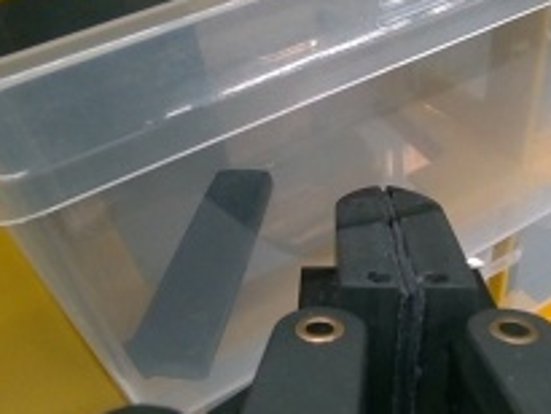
| camera range to point (415, 383) | 3.3 inches |
| viewer distance to point (267, 372) | 2.6 inches |
| point (447, 25)-point (337, 399) closer to camera | point (337, 399) |
| spatial distance point (33, 358) to point (450, 364) | 2.9 inches |
